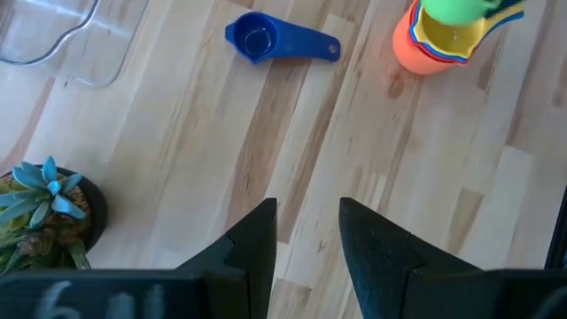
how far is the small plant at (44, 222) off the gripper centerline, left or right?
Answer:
left: 20 centimetres
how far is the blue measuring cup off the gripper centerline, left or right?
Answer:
left: 4 centimetres
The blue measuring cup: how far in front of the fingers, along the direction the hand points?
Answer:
27 centimetres
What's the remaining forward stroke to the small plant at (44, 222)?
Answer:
10 centimetres
